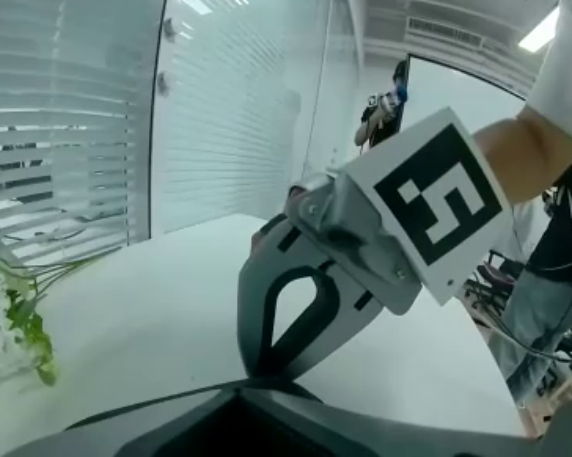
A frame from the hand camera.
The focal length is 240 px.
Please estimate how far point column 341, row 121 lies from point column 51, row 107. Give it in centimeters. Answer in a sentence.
Measured point to point, point column 341, row 121 and point column 51, row 107 are 229.0 centimeters apart.
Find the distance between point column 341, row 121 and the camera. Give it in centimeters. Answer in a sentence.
The distance from the camera to point column 341, row 121 is 218.0 centimeters.
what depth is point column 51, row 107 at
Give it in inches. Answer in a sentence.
The distance between the lens and point column 51, row 107 is 7.4 inches.
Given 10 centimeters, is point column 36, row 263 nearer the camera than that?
No.
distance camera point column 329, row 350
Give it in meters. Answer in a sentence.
The camera sees point column 329, row 350 at a depth of 0.143 meters.
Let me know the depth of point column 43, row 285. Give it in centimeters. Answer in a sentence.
The camera sees point column 43, row 285 at a depth of 18.7 centimeters.
